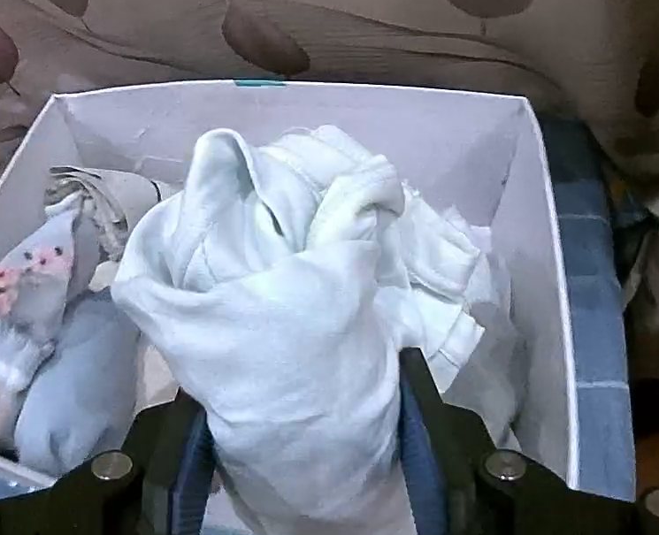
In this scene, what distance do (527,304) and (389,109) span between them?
14.3 centimetres

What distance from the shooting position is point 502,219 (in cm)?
34.3

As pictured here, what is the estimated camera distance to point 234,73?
408mm

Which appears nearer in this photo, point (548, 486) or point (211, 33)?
point (548, 486)

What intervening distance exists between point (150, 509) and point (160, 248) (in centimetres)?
5.5

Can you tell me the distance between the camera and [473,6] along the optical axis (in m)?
0.31

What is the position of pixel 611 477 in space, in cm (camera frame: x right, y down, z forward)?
(16.5, 12.5, 27.4)

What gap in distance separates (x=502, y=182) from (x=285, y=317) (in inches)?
11.14

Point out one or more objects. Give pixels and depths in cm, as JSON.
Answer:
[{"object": "floral-print garment", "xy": [2, 323], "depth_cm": 20.6}, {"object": "white box", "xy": [555, 300], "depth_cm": 22.7}]

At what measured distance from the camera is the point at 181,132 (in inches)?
13.89

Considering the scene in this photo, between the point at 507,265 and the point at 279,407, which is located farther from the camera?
the point at 507,265

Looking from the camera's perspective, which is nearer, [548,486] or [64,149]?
[548,486]

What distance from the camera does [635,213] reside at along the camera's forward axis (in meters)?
0.47

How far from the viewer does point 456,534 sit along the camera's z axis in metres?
0.07

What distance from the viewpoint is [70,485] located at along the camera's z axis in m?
0.07

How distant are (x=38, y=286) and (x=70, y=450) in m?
0.07

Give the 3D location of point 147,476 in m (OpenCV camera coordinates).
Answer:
(-0.029, 0.034, 0.080)

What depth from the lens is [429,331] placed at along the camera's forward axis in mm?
128
